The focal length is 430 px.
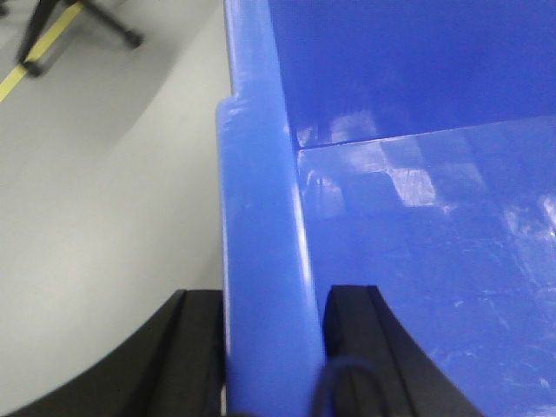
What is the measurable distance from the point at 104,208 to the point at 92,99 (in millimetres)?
441

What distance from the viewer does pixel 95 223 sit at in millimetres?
1192

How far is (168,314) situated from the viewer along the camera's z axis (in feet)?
0.326

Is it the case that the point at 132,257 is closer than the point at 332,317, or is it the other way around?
the point at 332,317

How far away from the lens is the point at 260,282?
0.113 meters

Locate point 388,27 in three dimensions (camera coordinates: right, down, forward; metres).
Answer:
(0.066, -0.089, 0.235)

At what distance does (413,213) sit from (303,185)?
0.078 m

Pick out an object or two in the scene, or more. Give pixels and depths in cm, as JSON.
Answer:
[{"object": "blue bin", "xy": [261, 244], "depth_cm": 11.9}]

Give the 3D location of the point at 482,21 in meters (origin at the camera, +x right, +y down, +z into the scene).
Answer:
(0.120, -0.095, 0.242)

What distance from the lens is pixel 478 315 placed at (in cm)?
26.4

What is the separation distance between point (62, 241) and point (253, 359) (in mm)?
1216

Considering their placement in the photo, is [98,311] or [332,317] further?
[98,311]

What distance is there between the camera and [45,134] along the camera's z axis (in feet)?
4.531

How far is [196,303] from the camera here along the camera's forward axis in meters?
0.106

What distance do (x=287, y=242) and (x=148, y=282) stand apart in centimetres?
105.1

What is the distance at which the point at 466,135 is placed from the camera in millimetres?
322

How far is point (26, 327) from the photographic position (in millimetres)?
1074

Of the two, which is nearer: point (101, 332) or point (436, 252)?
point (436, 252)
